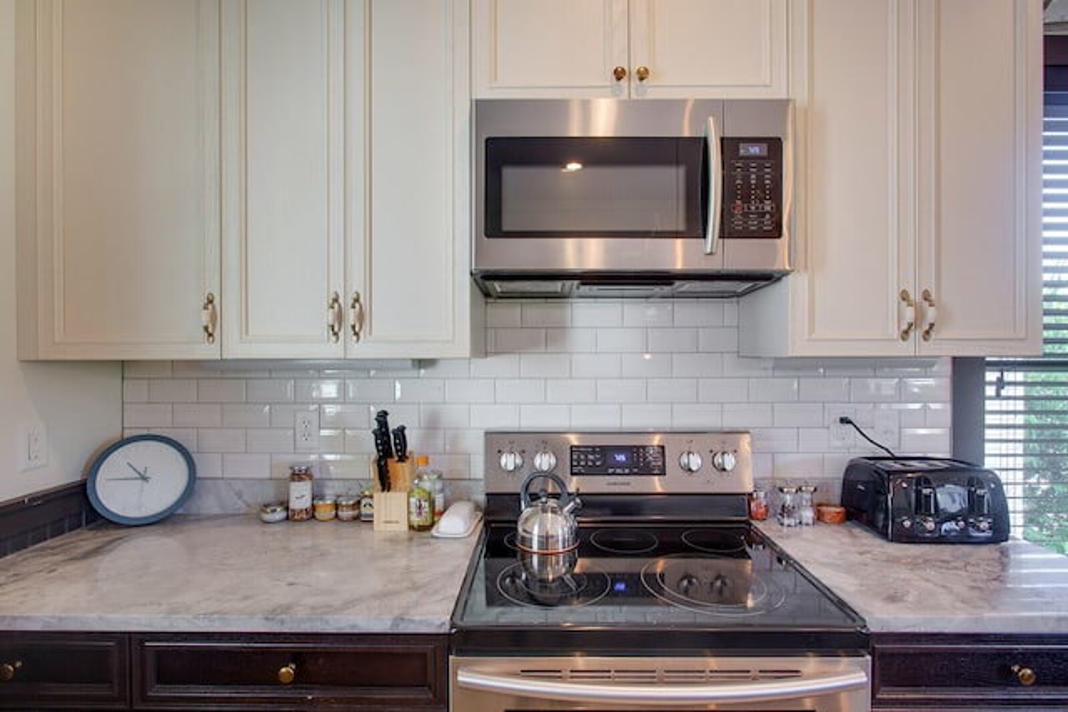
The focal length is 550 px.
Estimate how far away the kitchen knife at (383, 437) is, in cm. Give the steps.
Edge pixels: (380, 409), (386, 458)
Actual size across the view ≈ 14.4 cm
Size in pixels = √((386 − 380)² + (458 − 409)²) = 49 px
Depth = focal length × actual size / size in pixels = 550 × 14.4 / 49 = 161.6 cm
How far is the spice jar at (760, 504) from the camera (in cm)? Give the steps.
Edge pixels: (757, 488), (760, 521)
Actual size across the view ≈ 10.1 cm
Size in pixels = √((760 − 757)² + (521 − 488)²) = 33 px
Depth = focal length × actual size / size in pixels = 550 × 10.1 / 33 = 168.3 cm
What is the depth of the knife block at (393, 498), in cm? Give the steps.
Edge pixels: (394, 457), (389, 533)
Actual size across the view ≈ 21.8 cm
Size in pixels = √((394 − 389)² + (533 − 457)²) = 76 px
Depth = focal length × actual size / size in pixels = 550 × 21.8 / 76 = 157.8 cm
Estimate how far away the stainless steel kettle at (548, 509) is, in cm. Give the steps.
Edge pixels: (547, 471), (547, 554)
Actual size across the view ≈ 21.5 cm
Size in pixels = 554 − 471 = 83 px
Depth = focal length × actual size / size in pixels = 550 × 21.5 / 83 = 142.5 cm
